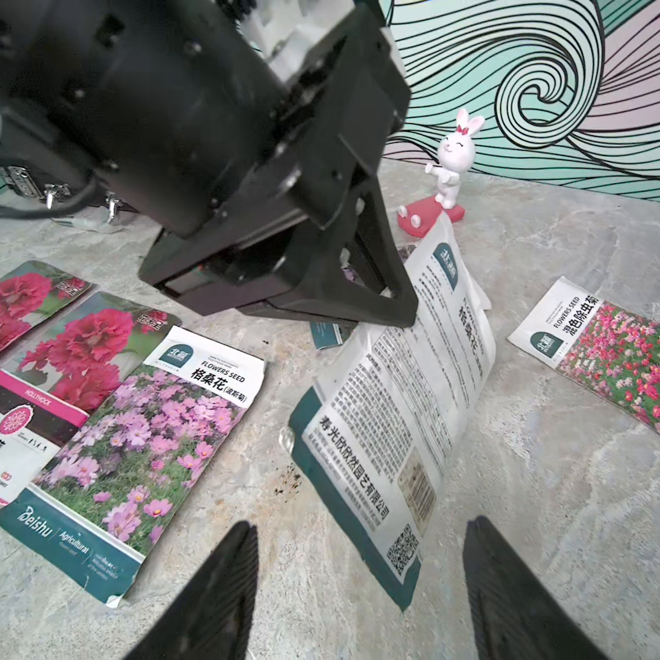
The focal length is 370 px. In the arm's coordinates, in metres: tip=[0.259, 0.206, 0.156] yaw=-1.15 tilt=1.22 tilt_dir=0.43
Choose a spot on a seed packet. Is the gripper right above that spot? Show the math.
Seed packet: pixel (409, 400)
Where the gripper would land: (361, 625)
Offset right in the picture ≈ 0.025 m
Offset up in the picture ≈ 0.069 m
Picture right, in the arm's axes = (cos(yaw), sin(yaw)) = (cos(-1.15), sin(-1.15)) = (0.408, -0.913)
Picture up, in the arm's axes = (-sin(yaw), cos(yaw)) = (0.913, 0.408)
Move = offset right × picture right + offset up × picture up = 0.025 × (0.408, -0.913) + 0.069 × (0.913, 0.408) = (0.073, 0.005) m
Target = tip + move = (0.259, 0.206) + (0.073, 0.005) = (0.332, 0.211) m
Distance to move = √(0.073² + 0.005²) = 0.073 m
Lined up (within 0.02 m)? 0.073 ≥ 0.02, so no
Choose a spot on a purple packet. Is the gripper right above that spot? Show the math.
Purple packet: pixel (152, 446)
Where the gripper would land: (361, 625)
Offset right in the picture ≈ -0.152 m
Offset up in the picture ≈ 0.098 m
Picture right, in the arm's axes = (cos(yaw), sin(yaw)) = (cos(-1.15), sin(-1.15)) = (0.408, -0.913)
Picture up, in the arm's axes = (-sin(yaw), cos(yaw)) = (0.913, 0.408)
Move = offset right × picture right + offset up × picture up = -0.152 × (0.408, -0.913) + 0.098 × (0.913, 0.408) = (0.027, 0.179) m
Target = tip + move = (0.259, 0.206) + (0.027, 0.179) = (0.286, 0.385) m
Distance to move = √(0.027² + 0.179²) = 0.181 m
Lined up (within 0.02 m)? 0.181 ≥ 0.02, so no
